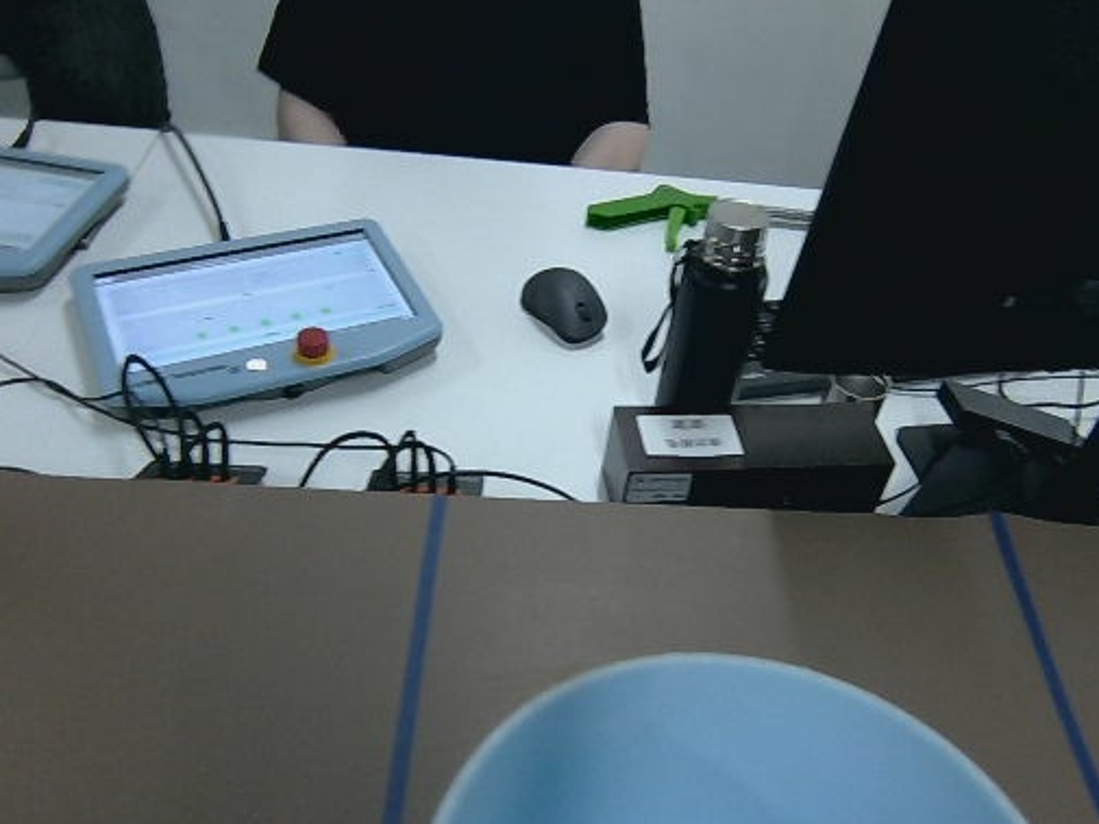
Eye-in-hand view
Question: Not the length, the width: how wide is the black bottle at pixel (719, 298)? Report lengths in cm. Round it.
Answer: Around 7 centimeters.

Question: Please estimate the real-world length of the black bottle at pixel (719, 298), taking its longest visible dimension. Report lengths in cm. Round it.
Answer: Around 17 centimeters.

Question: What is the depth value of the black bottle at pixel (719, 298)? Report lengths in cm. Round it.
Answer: Around 77 centimeters.

